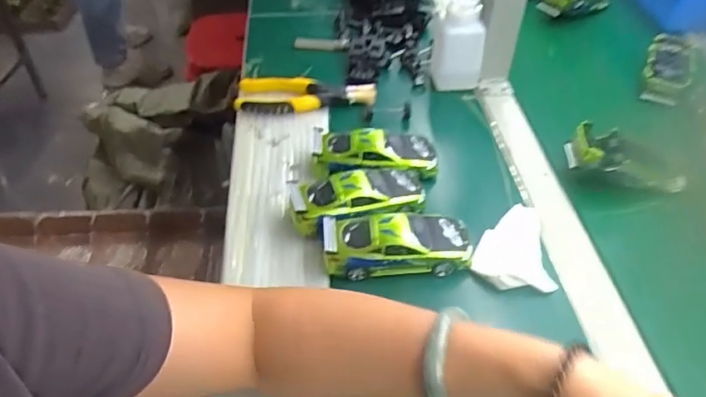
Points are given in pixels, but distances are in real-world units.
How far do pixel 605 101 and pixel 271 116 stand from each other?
0.562 metres

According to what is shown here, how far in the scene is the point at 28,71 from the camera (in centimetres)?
192.1

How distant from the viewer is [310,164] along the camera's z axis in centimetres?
57.3

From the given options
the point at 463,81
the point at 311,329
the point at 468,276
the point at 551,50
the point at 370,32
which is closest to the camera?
the point at 311,329

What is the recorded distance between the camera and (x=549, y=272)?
0.479 metres

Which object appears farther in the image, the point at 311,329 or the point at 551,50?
the point at 551,50

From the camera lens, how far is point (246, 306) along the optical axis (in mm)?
362

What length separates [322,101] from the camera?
0.660 meters

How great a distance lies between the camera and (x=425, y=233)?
19.04 inches

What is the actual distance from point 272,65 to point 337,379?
1.626 feet

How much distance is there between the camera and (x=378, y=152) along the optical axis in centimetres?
55.2

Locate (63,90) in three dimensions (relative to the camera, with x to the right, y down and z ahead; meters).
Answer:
(-1.033, -0.384, 1.921)

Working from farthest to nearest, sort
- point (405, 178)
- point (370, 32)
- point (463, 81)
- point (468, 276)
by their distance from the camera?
point (370, 32) → point (463, 81) → point (405, 178) → point (468, 276)

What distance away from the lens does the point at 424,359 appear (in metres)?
0.318

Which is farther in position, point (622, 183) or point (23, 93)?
point (23, 93)

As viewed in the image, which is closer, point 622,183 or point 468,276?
point 468,276

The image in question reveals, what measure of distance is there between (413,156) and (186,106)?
54.2cm

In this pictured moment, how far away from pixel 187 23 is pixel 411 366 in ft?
7.329

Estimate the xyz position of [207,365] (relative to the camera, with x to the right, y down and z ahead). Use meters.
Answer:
(-0.095, 0.109, 0.349)

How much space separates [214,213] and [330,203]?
1.114 feet

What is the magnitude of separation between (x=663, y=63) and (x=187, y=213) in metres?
0.683

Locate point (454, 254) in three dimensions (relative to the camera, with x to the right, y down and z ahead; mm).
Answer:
(88, 49, 468)

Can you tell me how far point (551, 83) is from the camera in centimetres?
89.9
